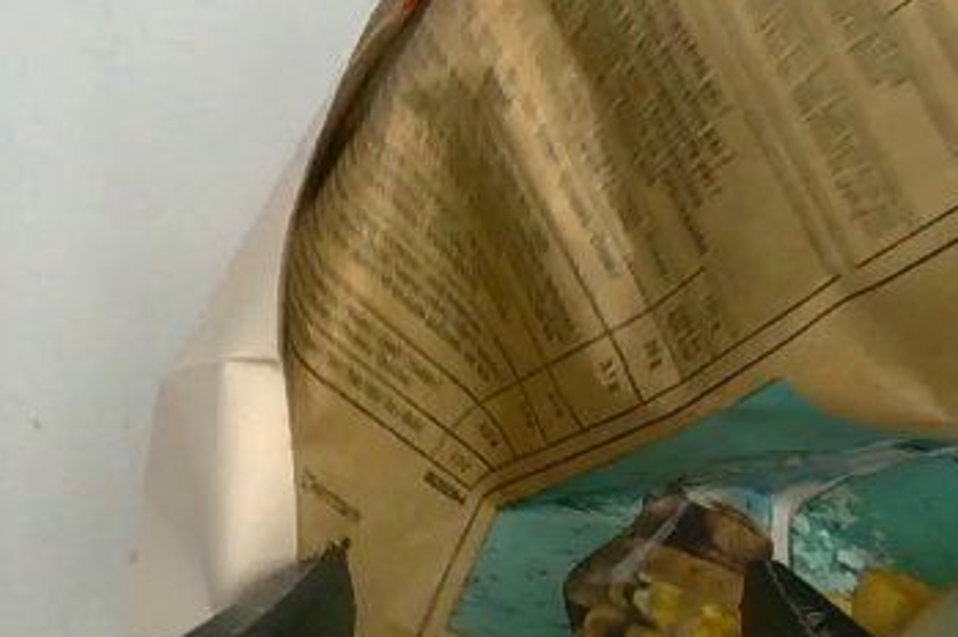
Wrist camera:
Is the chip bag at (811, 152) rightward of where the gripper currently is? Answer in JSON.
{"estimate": true}
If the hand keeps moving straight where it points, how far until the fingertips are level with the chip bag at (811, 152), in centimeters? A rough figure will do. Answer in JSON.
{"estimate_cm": 4}
